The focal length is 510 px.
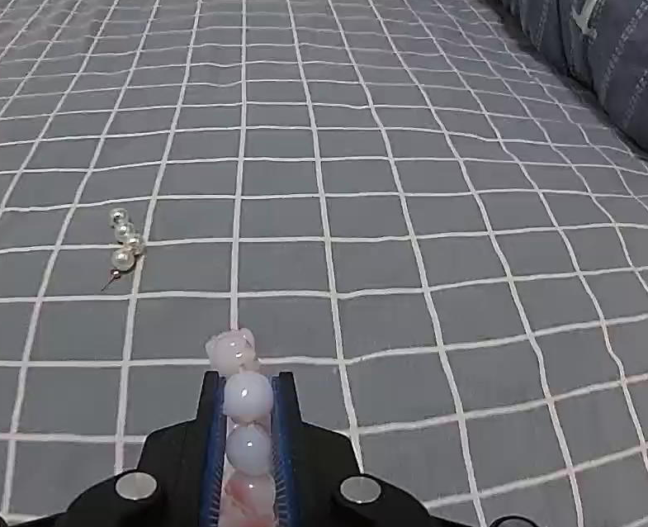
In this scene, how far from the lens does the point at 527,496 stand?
7.62 inches

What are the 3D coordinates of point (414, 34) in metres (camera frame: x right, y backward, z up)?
(0.102, -0.494, 0.240)

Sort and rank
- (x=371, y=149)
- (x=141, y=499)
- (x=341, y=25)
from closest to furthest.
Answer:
(x=141, y=499), (x=371, y=149), (x=341, y=25)

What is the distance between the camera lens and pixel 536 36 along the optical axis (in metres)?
0.499

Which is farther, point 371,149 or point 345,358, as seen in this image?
point 371,149

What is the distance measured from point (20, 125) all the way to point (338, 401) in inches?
12.05

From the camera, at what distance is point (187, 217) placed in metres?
0.276

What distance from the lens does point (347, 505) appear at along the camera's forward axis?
0.074 metres

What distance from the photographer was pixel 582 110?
17.42 inches

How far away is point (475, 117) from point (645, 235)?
0.540 feet

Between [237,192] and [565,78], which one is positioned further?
[565,78]

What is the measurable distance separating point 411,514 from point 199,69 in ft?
1.324

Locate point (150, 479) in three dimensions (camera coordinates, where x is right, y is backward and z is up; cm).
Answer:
(-2.7, -7.4, -3.6)

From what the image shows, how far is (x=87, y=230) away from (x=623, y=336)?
0.306 metres

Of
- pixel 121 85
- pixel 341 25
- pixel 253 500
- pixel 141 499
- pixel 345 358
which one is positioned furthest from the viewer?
pixel 341 25

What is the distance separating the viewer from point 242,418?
0.375 feet

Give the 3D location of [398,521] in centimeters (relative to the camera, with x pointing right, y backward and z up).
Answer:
(1.2, -7.0, -3.9)

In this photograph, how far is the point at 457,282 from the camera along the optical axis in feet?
0.867

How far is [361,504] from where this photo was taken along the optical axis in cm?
7.4

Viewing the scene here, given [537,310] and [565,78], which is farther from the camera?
[565,78]

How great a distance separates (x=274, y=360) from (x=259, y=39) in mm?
341

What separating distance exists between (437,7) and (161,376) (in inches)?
21.70

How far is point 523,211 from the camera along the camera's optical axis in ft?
1.007
